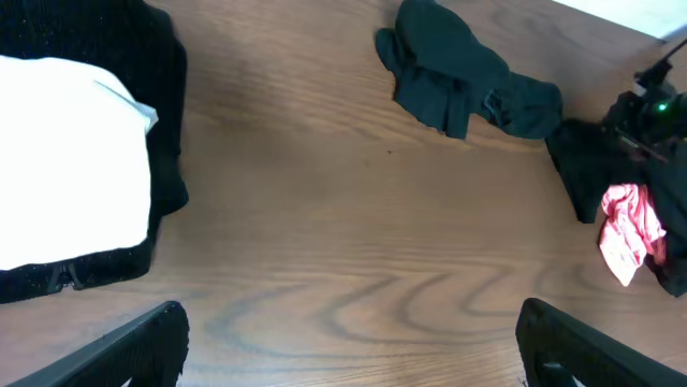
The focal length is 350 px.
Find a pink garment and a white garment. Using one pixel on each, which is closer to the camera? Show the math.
Pink garment: at (633, 234), depth ≈ 59.3 cm
White garment: at (75, 123), depth ≈ 24.3 cm
Comparison: 24.3 < 59.3
Closer to the camera: white garment
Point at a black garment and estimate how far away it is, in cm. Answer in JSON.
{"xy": [456, 82], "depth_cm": 48.4}
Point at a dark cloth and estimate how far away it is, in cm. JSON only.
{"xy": [593, 162], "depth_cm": 60.3}
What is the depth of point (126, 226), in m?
0.259
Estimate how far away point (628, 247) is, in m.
0.590
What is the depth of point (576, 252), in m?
0.567
